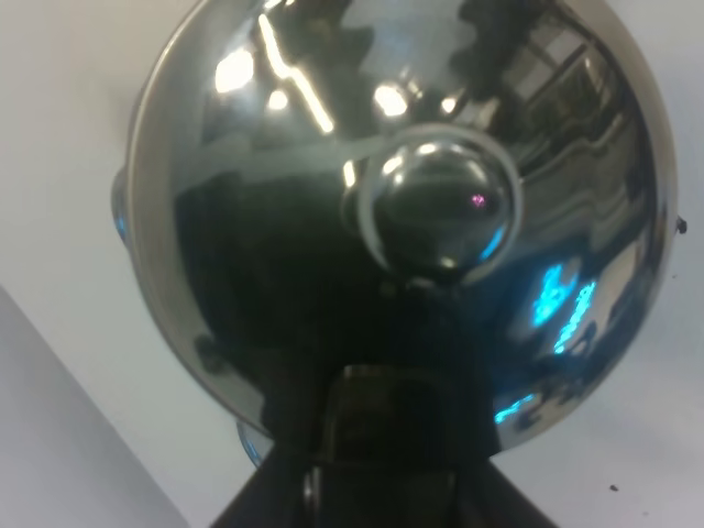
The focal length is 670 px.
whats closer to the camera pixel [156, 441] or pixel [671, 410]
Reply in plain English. Of pixel [156, 441] and pixel [671, 410], nearest the camera position is pixel [671, 410].
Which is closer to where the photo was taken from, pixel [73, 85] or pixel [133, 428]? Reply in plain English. Depth-wise, of pixel [73, 85] and pixel [133, 428], the nearer is pixel [73, 85].
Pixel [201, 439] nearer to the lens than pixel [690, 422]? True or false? false
